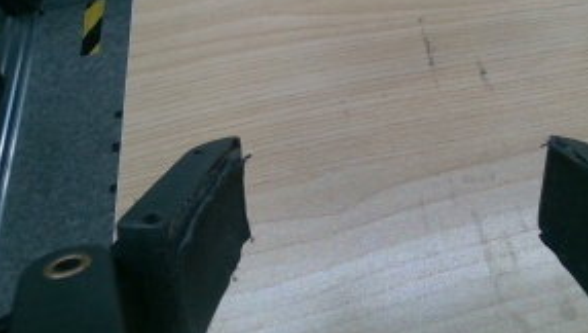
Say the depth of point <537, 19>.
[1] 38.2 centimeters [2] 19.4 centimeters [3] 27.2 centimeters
2

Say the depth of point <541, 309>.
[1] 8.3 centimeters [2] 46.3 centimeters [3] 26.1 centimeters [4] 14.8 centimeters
4

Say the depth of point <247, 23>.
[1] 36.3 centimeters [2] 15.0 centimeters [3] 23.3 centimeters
3

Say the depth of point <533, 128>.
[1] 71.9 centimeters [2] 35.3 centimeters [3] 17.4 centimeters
3

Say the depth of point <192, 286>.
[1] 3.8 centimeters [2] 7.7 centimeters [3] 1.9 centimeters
2

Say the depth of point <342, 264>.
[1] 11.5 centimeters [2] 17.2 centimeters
2

